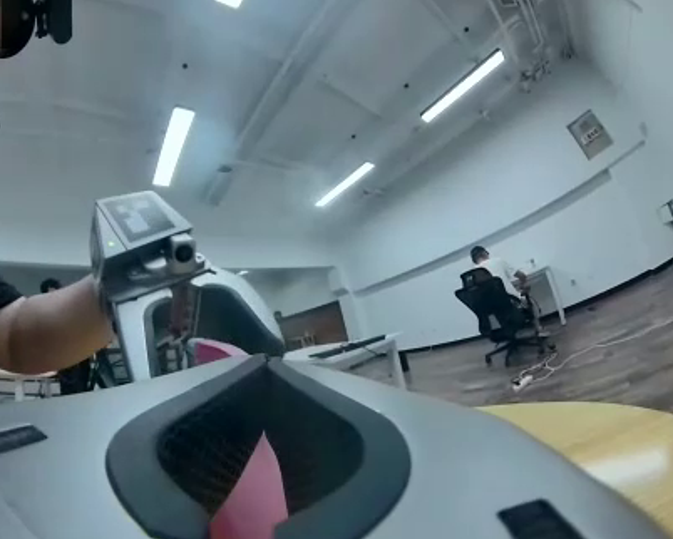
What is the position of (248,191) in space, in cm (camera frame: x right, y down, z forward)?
(-184.6, -166.4, 497.0)

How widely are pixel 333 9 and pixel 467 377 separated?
4.693m

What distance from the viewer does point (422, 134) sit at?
4713 millimetres

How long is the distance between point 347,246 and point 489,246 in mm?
3531

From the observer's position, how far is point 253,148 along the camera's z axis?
3774 mm

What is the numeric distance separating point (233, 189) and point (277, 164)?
3.640 feet

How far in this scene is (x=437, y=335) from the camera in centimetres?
547.7

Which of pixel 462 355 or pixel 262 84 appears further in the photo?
pixel 462 355

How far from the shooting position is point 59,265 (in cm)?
246.5

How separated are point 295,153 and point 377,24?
256.4cm

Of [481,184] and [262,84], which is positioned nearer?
[262,84]

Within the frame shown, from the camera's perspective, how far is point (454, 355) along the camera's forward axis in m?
4.406

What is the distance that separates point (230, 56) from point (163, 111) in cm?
129.7

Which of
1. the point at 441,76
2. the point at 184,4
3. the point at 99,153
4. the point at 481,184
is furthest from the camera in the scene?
the point at 481,184

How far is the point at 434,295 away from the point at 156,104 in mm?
6158

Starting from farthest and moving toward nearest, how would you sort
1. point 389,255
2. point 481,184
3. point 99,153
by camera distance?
point 389,255, point 481,184, point 99,153

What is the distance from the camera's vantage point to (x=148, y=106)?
2.355 m

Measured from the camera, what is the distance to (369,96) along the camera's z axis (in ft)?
11.631

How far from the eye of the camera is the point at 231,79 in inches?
101.11

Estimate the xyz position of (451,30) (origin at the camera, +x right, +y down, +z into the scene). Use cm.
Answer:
(191.5, -325.8, 269.4)

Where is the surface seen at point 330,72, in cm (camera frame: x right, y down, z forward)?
(6.4, -270.5, 291.1)

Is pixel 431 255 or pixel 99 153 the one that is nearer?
pixel 99 153

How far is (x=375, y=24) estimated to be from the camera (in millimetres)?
2374
